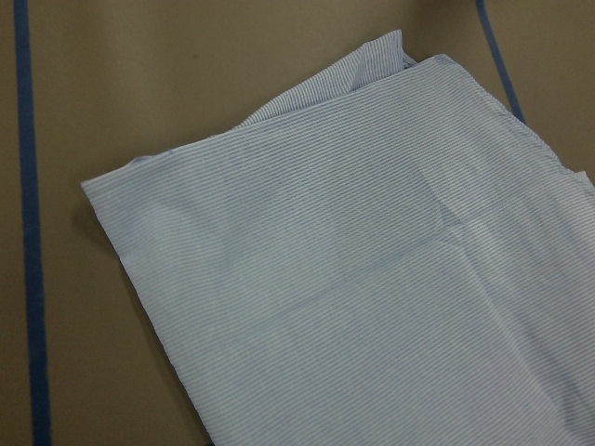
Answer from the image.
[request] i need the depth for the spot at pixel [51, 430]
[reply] 24.3 centimetres.
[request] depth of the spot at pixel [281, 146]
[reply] 32.2 centimetres.
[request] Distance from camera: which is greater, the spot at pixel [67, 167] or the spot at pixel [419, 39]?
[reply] The spot at pixel [419, 39].
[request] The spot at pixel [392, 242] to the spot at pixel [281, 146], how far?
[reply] 10.9 centimetres.
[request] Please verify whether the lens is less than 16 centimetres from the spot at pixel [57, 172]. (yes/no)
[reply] No.
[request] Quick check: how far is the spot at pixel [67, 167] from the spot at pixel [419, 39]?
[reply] 30.9 centimetres.
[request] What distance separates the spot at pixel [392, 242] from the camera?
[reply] 31.8 centimetres.
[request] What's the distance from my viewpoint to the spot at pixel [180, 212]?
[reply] 28.8 centimetres.
